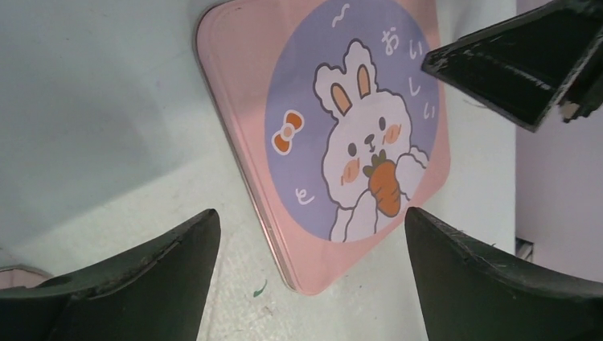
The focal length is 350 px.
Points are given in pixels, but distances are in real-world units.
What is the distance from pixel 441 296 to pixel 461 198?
10.94 inches

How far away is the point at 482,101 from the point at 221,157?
6.21 inches

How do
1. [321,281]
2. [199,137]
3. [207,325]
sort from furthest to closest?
[321,281]
[207,325]
[199,137]

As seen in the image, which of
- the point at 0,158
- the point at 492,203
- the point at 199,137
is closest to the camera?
the point at 0,158

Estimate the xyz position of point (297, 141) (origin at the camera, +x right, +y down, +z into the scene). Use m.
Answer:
(-0.002, -0.017, 0.204)

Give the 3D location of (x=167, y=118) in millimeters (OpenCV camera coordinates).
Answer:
(-62, -24, 162)

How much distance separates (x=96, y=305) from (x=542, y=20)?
222mm

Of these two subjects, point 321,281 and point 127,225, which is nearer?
point 127,225

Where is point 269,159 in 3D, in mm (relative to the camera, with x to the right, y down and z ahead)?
(-17, -6, 194)

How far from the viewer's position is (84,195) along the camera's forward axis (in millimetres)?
148

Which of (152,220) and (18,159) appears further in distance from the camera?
(152,220)

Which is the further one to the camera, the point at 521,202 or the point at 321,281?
the point at 521,202

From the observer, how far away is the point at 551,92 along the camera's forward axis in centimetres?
18.0

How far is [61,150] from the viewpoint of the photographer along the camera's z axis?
140mm

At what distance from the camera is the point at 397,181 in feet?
0.878

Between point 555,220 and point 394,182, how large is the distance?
1.174 ft

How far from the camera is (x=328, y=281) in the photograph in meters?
0.244

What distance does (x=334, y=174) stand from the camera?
0.748 feet

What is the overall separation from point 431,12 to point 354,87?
9.8cm

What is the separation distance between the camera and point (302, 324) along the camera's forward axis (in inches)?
9.61

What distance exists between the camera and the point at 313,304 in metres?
0.247

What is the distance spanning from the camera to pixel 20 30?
12.7 centimetres

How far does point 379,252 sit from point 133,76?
0.219 meters
